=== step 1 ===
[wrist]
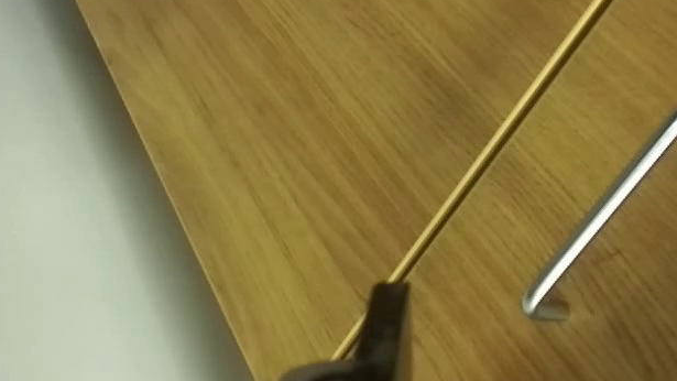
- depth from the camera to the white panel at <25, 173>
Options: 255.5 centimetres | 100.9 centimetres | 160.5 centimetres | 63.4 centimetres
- 63.4 centimetres
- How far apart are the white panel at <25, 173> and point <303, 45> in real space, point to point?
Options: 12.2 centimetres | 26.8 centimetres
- 26.8 centimetres
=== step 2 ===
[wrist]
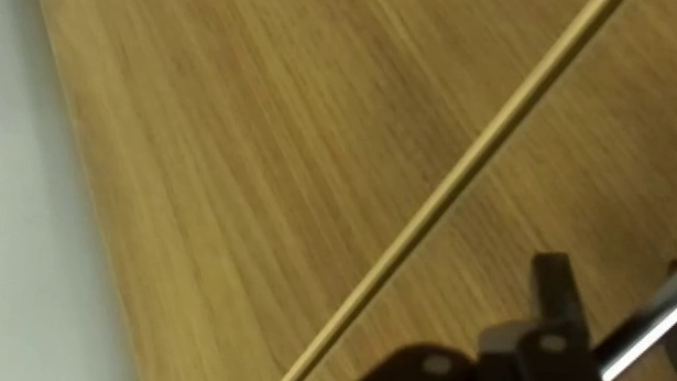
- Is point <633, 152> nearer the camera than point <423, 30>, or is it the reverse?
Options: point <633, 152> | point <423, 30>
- point <633, 152>
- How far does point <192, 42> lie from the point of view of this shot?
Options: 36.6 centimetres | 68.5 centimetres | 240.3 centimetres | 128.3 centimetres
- 36.6 centimetres
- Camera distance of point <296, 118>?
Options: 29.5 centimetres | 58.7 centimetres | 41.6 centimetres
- 29.5 centimetres
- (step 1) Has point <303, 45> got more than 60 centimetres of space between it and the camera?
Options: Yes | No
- No
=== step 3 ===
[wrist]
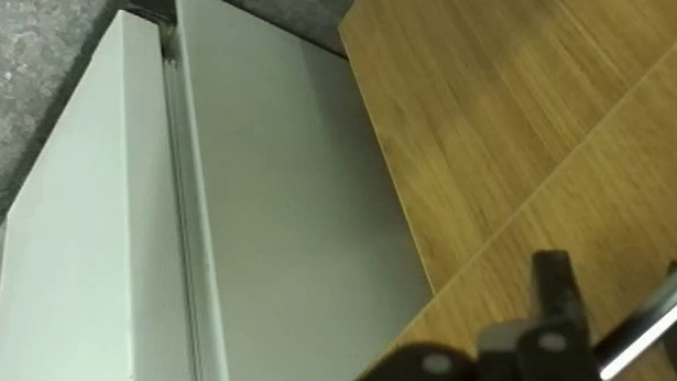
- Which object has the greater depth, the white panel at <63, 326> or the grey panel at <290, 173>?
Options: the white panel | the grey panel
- the grey panel
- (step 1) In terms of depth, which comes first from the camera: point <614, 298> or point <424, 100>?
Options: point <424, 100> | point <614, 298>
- point <614, 298>
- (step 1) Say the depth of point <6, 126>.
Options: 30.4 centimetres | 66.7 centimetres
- 66.7 centimetres
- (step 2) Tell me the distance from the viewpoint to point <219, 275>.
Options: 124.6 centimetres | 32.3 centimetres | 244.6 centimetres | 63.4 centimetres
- 32.3 centimetres
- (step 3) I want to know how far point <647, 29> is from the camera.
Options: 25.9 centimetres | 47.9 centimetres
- 47.9 centimetres
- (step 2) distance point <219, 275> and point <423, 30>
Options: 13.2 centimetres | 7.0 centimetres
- 13.2 centimetres
